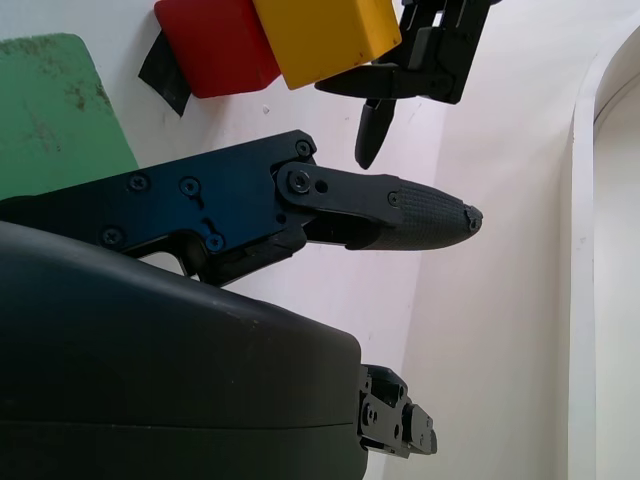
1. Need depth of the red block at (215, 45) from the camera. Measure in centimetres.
The depth is 18.1cm.
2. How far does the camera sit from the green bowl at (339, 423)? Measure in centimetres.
There isn't a green bowl in this view.
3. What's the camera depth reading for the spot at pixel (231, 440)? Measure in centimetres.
About 6.5cm from the camera.
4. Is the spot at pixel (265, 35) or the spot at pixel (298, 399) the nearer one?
That would be the spot at pixel (298, 399).
